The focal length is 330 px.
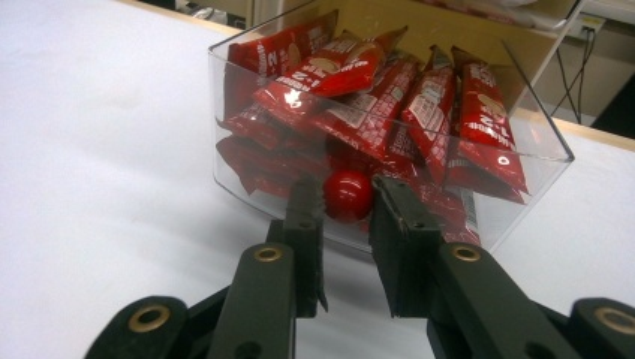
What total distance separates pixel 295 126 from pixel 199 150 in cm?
12.4

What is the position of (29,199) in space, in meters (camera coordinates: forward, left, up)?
(0.151, 0.134, -0.010)

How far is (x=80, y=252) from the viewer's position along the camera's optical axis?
0.135m

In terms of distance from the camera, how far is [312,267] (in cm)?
7.3

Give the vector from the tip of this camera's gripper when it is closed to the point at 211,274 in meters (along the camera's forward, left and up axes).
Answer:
(0.026, 0.054, -0.034)

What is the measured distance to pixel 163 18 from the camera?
0.368 m

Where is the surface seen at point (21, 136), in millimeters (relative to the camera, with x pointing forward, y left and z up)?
(182, 166, 24)

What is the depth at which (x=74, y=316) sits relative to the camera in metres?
0.116

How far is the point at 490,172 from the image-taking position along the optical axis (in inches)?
3.56

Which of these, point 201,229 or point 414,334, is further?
point 201,229

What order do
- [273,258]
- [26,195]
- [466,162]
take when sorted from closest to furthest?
1. [273,258]
2. [466,162]
3. [26,195]

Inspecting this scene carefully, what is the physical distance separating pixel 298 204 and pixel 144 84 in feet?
0.737

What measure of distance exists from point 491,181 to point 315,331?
8.5 cm

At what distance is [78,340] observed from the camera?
4.36 inches

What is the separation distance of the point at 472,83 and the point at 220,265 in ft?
0.473

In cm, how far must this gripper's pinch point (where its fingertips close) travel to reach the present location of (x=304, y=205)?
3.4

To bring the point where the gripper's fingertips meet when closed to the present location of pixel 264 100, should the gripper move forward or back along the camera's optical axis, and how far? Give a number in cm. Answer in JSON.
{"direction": "back", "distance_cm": 1.7}

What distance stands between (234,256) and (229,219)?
0.023 m

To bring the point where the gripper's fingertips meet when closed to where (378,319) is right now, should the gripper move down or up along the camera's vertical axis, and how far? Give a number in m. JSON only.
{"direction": "down", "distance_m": 0.052}

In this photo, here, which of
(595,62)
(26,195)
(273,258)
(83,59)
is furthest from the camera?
(595,62)

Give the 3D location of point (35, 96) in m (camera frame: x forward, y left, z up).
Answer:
(0.213, 0.185, 0.055)

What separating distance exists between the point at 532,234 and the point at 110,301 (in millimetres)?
221

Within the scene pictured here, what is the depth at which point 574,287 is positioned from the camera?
16.8cm

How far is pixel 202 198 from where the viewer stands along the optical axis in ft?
0.560

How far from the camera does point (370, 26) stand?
0.191m

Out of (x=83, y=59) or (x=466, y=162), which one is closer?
(x=466, y=162)

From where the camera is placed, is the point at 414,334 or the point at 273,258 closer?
the point at 273,258
